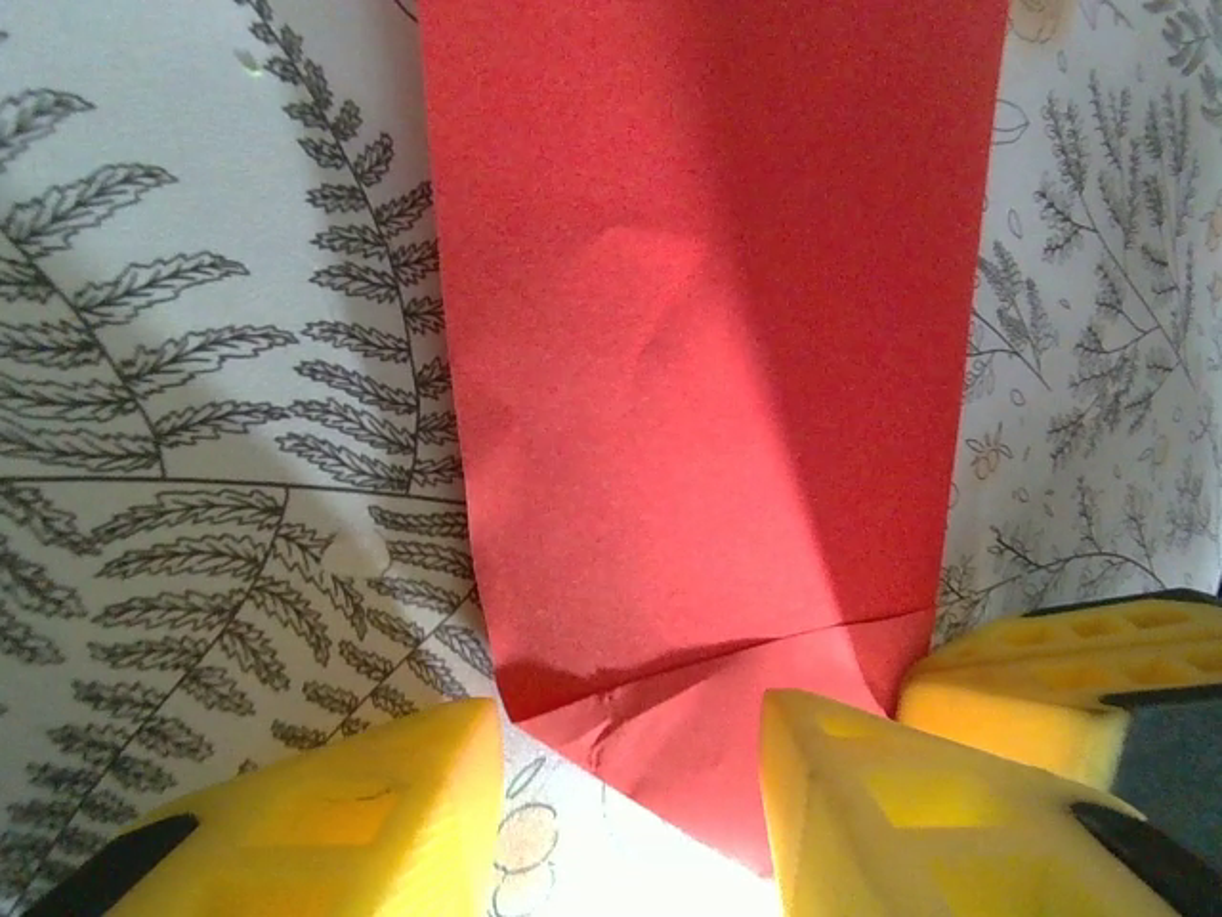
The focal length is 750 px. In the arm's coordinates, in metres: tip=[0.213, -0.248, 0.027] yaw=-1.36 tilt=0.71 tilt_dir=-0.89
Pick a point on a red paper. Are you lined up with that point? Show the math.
Red paper: pixel (711, 205)
Going straight down, the gripper lands at: (584, 701)
Gap right in the picture ≈ 0.021 m
Gap up in the picture ≈ 0.067 m
Picture right, in the arm's axes = (cos(yaw), sin(yaw)) = (cos(-1.36), sin(-1.36)) = (0.209, -0.978)
Picture up, in the arm's axes = (-sin(yaw), cos(yaw)) = (0.978, 0.209)
Move = gap right * picture right + gap up * picture up = 0.021 * (0.209, -0.978) + 0.067 * (0.978, 0.209) = (0.070, -0.007) m
Goal = tip + move = (0.213, -0.248) + (0.070, -0.007) = (0.283, -0.255) m
Distance to move = sqrt(0.070^2 + (-0.007)^2) = 0.070 m
Lined up (within 0.02 m)? 0.070 >= 0.02, so no
